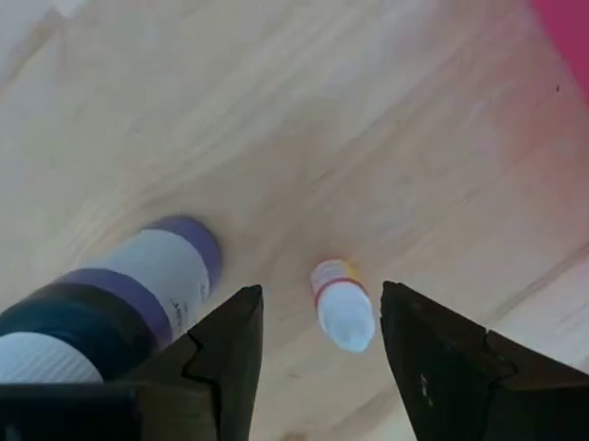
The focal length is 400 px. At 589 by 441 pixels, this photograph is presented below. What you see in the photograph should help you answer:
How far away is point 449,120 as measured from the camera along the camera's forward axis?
0.14 m

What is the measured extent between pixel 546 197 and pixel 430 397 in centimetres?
11.3

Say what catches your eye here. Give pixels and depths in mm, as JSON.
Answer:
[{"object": "larger purple-labelled bottle", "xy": [125, 300], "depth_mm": 90}, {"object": "tiny bottle", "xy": [342, 304], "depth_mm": 121}]

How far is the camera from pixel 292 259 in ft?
0.49

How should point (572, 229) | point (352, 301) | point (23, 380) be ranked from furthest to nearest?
point (572, 229), point (352, 301), point (23, 380)

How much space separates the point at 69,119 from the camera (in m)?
0.13

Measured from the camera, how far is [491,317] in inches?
6.49

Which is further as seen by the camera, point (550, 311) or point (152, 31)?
point (550, 311)

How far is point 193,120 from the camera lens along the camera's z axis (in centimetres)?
13.5

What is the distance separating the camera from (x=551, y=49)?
0.14 metres

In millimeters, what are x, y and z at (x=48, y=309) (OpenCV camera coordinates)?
(-51, 18, 80)

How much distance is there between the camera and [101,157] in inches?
5.29

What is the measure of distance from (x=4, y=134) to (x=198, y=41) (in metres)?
0.07

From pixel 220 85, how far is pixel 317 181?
0.155 ft

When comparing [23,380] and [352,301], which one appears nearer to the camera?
[23,380]

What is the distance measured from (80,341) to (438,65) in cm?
13.6

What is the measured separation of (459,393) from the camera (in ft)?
0.22

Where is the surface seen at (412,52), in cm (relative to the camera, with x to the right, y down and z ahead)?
(4.0, -5.8, 13.7)
